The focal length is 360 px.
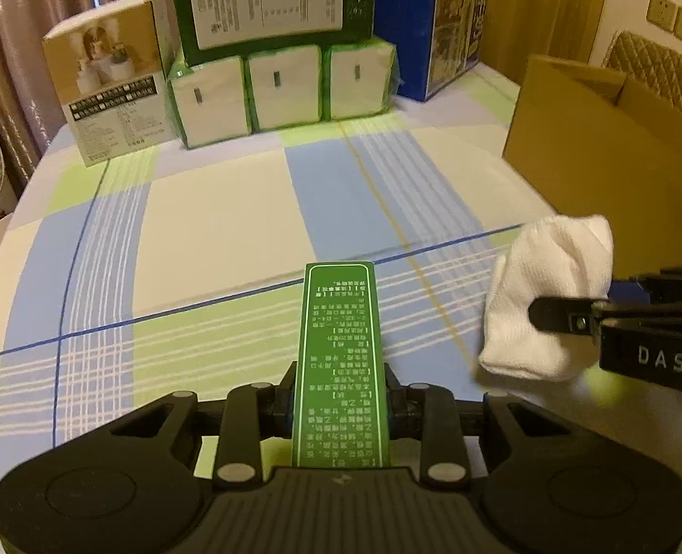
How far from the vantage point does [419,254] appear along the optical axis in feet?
0.899

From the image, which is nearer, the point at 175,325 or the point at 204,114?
the point at 175,325

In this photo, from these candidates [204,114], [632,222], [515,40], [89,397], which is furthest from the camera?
[515,40]

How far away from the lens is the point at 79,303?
0.239 metres

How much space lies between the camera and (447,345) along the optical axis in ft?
0.742

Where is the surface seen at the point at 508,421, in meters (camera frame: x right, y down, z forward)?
(0.041, 0.035, 0.076)

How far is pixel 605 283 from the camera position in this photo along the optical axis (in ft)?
0.494

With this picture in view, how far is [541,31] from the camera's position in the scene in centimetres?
59.4

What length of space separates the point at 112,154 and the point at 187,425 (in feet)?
1.353

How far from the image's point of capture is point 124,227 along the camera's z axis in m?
0.290

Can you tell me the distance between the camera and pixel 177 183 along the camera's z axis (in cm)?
32.8

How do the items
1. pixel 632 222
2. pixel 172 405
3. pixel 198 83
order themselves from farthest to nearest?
pixel 198 83
pixel 632 222
pixel 172 405

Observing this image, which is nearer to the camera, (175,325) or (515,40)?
(175,325)

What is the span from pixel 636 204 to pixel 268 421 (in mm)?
298

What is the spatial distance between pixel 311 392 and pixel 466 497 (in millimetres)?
67

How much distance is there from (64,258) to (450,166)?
1.288 feet

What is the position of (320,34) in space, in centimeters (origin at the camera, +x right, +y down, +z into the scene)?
(-2.2, -25.3, 31.4)

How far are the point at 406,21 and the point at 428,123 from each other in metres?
0.138

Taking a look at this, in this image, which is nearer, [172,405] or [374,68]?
[172,405]

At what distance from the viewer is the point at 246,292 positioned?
0.821ft

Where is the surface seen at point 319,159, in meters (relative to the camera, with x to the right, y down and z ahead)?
(-0.022, -0.118, 0.349)

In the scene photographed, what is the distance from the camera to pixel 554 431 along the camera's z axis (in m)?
0.071

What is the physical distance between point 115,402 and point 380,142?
345mm
